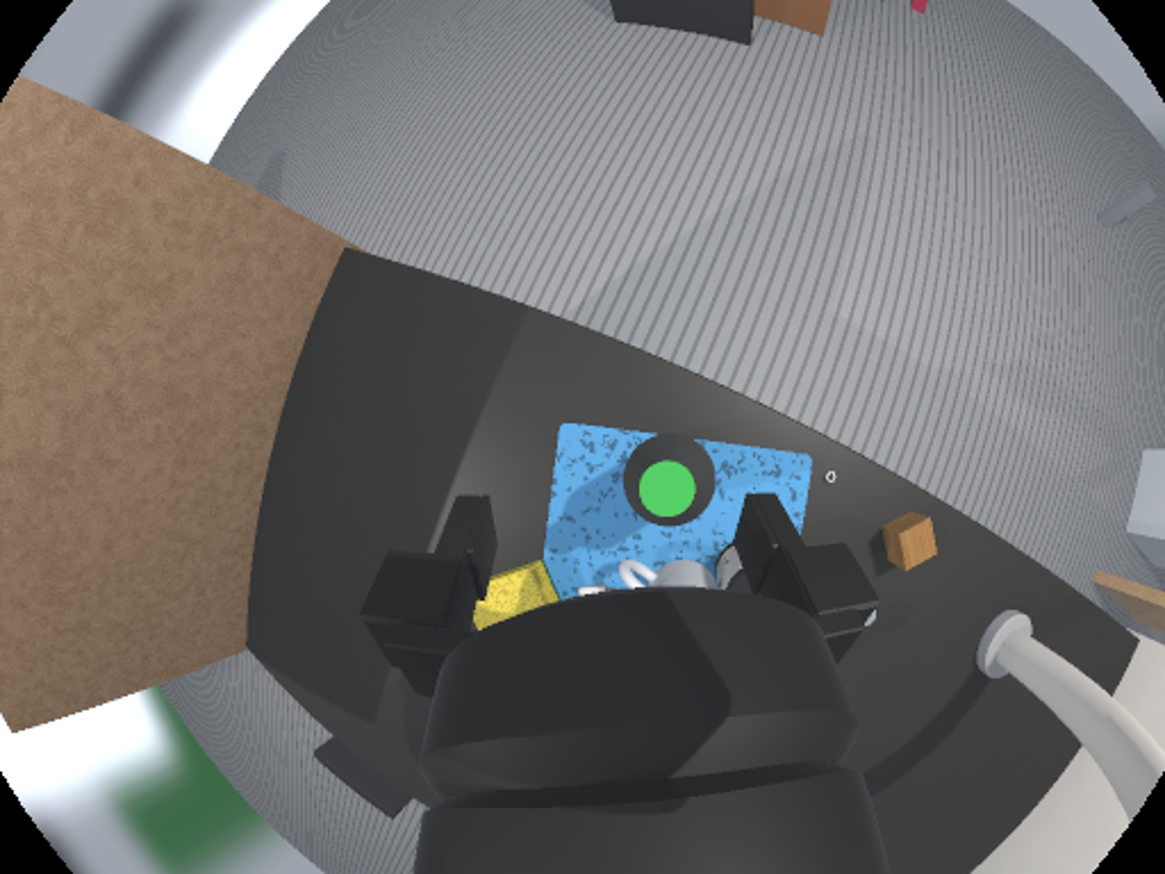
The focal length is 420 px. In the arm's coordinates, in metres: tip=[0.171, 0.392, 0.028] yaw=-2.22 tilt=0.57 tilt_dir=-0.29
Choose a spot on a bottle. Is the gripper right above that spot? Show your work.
Bottle: pixel (670, 479)
Where the gripper would land: (647, 486)
Gap right in the picture: about 0.012 m
Gap up in the picture: about 0.004 m
Picture right, in the arm's axes = (cos(yaw), sin(yaw)) = (cos(-2.22), sin(-2.22)) = (-0.605, -0.797)
Picture up, in the arm's axes = (-sin(yaw), cos(yaw)) = (0.797, -0.605)
Move = gap right * picture right + gap up * picture up = 0.012 * (-0.605, -0.797) + 0.004 * (0.797, -0.605) = (-0.004, -0.012) m
Target = tip + move = (0.171, 0.392) + (-0.004, -0.012) = (0.167, 0.380) m
Distance to move = sqrt((-0.004)^2 + (-0.012)^2) = 0.013 m
Lined up (within 0.02 m)? 0.013 < 0.02, so yes
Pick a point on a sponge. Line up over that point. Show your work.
Sponge: pixel (515, 592)
Where the gripper would land: (647, 486)
Gap right in the picture: about -0.138 m
Gap up in the picture: about -0.124 m
Picture right, in the arm's axes = (cos(yaw), sin(yaw)) = (cos(-2.22), sin(-2.22)) = (-0.605, -0.797)
Picture up, in the arm's axes = (-sin(yaw), cos(yaw)) = (0.797, -0.605)
Move = gap right * picture right + gap up * picture up = -0.138 * (-0.605, -0.797) + (-0.124) * (0.797, -0.605) = (-0.015, 0.185) m
Target = tip + move = (0.171, 0.392) + (-0.015, 0.185) = (0.156, 0.577) m
Distance to move = sqrt((-0.015)^2 + 0.185^2) = 0.186 m
Already lined up (within 0.02 m)? 0.186 >= 0.02, so no
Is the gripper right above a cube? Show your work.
Cube: pixel (909, 540)
Where the gripper would land: (647, 486)
Gap right in the picture: about 0.251 m
Gap up in the picture: about -0.073 m
Picture right, in the arm's axes = (cos(yaw), sin(yaw)) = (cos(-2.22), sin(-2.22)) = (-0.605, -0.797)
Picture up, in the arm's axes = (-sin(yaw), cos(yaw)) = (0.797, -0.605)
Move = gap right * picture right + gap up * picture up = 0.251 * (-0.605, -0.797) + (-0.073) * (0.797, -0.605) = (-0.210, -0.156) m
Target = tip + move = (0.171, 0.392) + (-0.210, -0.156) = (-0.039, 0.236) m
Distance to move = sqrt((-0.210)^2 + (-0.156)^2) = 0.262 m
Lined up (within 0.02 m)? 0.262 >= 0.02, so no
